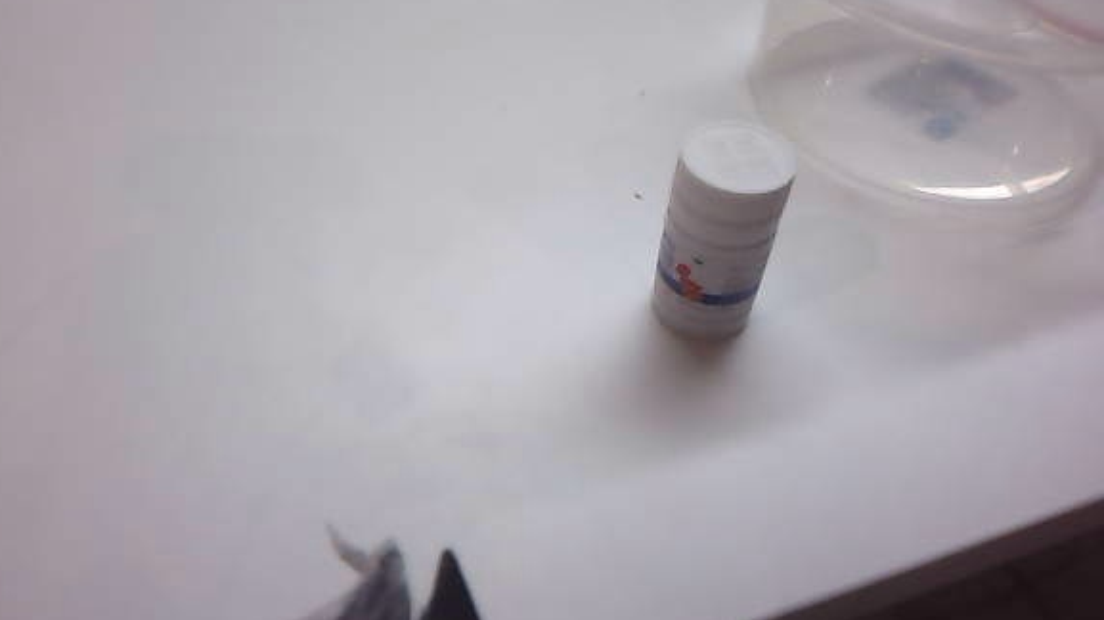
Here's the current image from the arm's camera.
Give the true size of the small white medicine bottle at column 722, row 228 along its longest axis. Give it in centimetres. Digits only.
7.0
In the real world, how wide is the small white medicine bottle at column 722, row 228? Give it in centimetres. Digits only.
3.2
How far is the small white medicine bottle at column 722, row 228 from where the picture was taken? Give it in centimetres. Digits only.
24.0
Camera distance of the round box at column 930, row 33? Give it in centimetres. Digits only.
28.5
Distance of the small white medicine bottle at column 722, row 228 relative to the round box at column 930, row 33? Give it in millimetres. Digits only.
110
